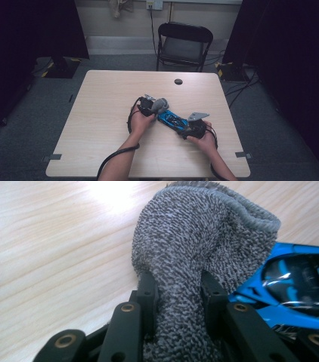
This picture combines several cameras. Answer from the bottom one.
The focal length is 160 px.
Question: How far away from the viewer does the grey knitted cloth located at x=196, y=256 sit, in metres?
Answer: 0.091 m, roughly.

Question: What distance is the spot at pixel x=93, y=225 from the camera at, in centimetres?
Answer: The depth is 14.7 cm.

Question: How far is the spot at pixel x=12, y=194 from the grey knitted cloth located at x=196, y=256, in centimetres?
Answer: 18.6 cm

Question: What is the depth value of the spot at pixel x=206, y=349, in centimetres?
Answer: 7.0 cm from the camera.

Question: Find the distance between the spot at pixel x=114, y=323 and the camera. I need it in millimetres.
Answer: It's about 60 mm away.

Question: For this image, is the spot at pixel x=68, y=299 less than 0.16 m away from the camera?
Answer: yes

